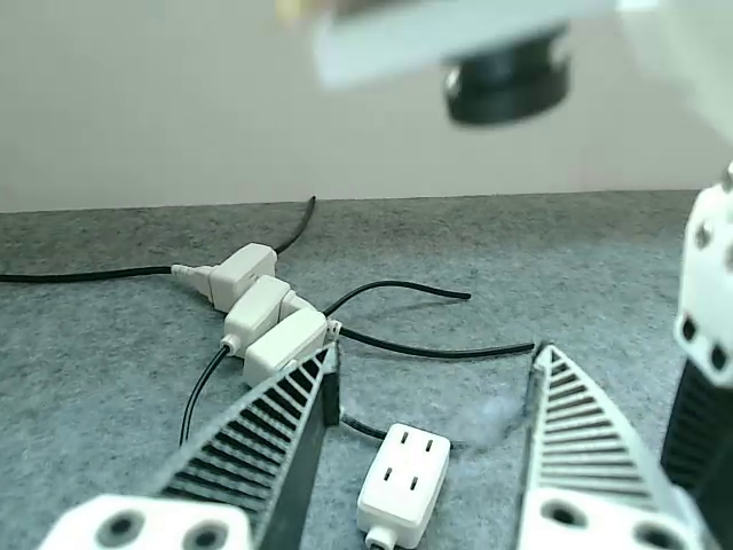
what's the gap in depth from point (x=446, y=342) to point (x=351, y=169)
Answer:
about 0.147 m
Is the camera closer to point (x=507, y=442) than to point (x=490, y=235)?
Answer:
yes
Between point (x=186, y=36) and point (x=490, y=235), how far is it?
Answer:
about 0.295 m
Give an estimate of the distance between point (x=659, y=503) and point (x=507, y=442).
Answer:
about 0.206 m
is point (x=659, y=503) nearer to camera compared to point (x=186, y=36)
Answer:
yes
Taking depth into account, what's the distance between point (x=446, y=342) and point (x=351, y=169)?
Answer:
about 0.215 m
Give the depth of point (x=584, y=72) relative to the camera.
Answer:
about 0.496 m
